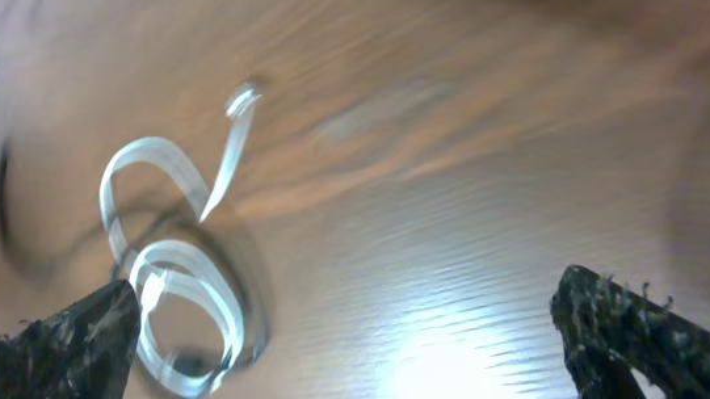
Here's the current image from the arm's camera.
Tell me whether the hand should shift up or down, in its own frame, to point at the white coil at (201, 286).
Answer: Move down.
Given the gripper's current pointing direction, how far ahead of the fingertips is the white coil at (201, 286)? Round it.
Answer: About 18 centimeters.
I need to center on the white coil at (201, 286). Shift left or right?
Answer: For the white coil at (201, 286), it's left.
